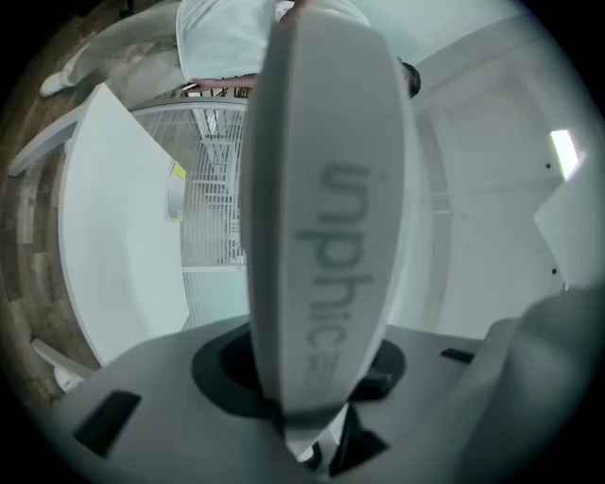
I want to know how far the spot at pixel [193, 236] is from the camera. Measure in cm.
62.0 centimetres

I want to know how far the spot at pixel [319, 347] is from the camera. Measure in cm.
4.7 centimetres

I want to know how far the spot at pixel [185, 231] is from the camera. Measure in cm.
60.4 centimetres

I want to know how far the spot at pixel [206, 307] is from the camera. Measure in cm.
66.1 centimetres

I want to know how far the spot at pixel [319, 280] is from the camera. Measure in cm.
4.1 centimetres

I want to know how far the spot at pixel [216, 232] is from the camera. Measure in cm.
65.8 centimetres

